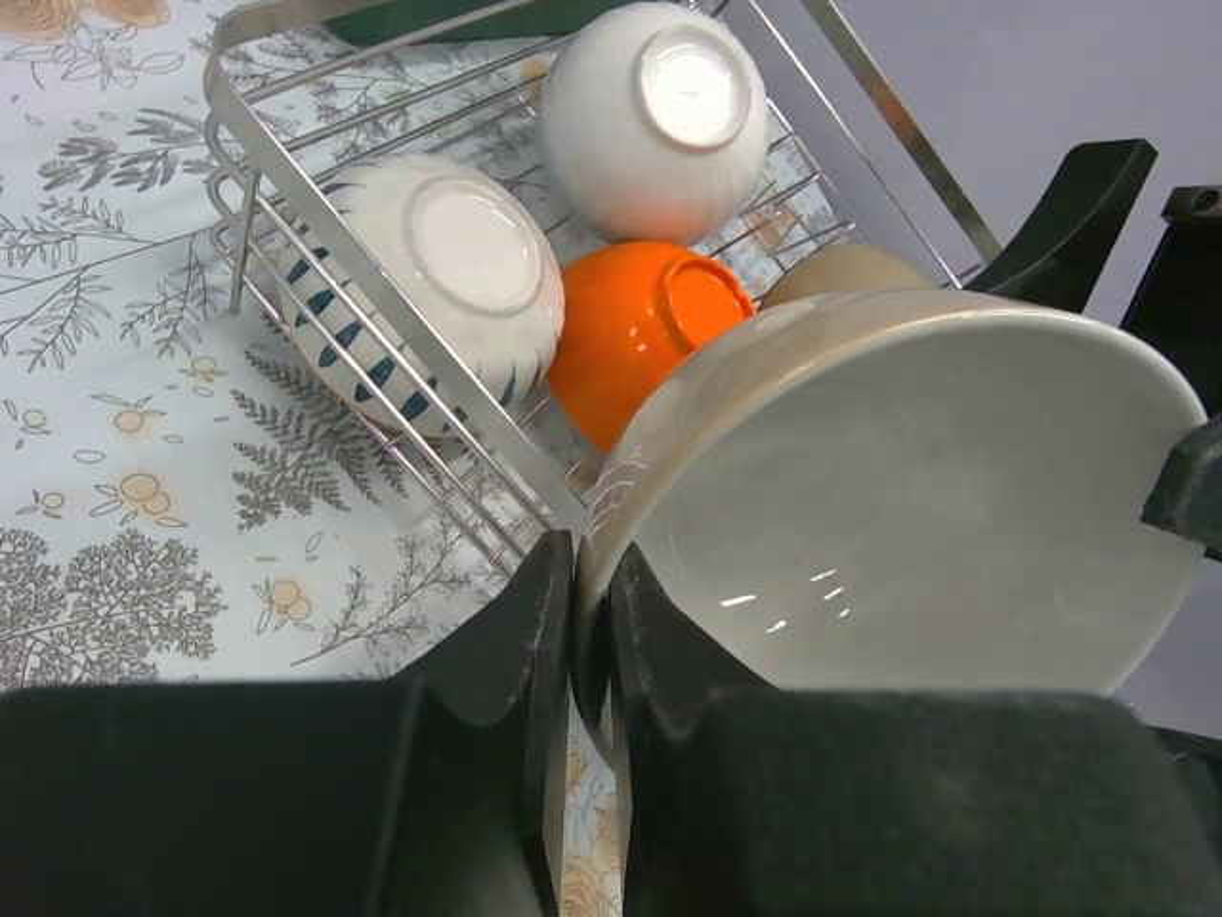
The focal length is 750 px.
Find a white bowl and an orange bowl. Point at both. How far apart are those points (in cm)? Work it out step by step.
White bowl: at (655, 104), depth ≈ 31.9 cm
Orange bowl: at (646, 304), depth ≈ 32.0 cm
Difference across the image ≈ 8.6 cm
Depth difference = 32.0 - 31.9 = 0.1 cm
Straight-line distance = √(difference across the image² + depth difference²) = √(8.6² + 0.1²) = 8.6 cm
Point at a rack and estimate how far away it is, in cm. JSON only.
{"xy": [791, 220], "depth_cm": 56.4}
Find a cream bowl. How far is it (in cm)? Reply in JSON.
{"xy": [884, 488], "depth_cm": 17.6}
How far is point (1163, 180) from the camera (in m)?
0.50
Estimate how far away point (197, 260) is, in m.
0.29
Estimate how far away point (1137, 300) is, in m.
0.21
